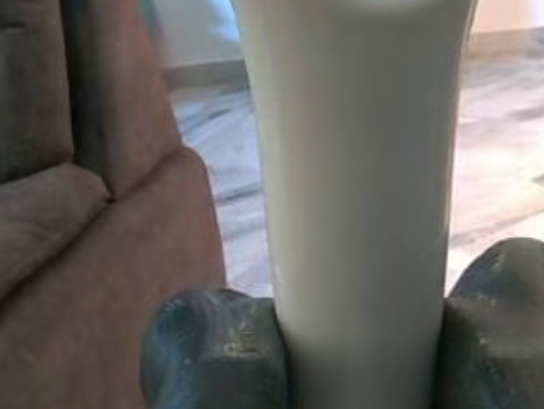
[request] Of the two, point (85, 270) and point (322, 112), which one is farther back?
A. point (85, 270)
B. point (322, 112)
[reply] A
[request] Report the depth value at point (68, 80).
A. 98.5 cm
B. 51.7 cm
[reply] A
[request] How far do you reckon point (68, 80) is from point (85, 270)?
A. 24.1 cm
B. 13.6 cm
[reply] A
